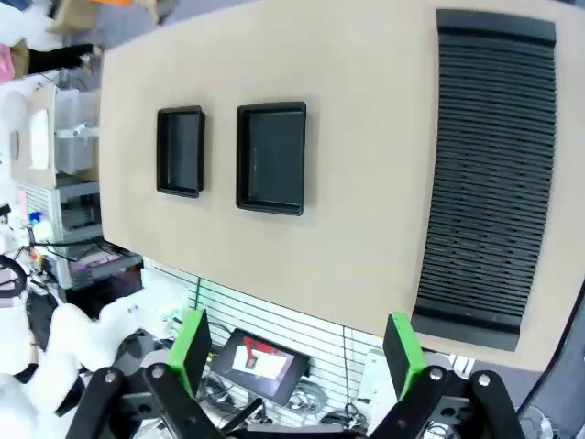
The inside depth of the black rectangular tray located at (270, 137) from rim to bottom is 0.028 metres.
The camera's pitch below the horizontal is 59°.
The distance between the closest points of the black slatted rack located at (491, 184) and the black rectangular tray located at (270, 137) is 0.206 metres.
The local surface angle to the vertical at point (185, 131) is 89°.
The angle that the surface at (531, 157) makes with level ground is 2°.
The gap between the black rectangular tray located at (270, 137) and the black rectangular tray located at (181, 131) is 0.091 metres.
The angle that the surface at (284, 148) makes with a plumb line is 89°.
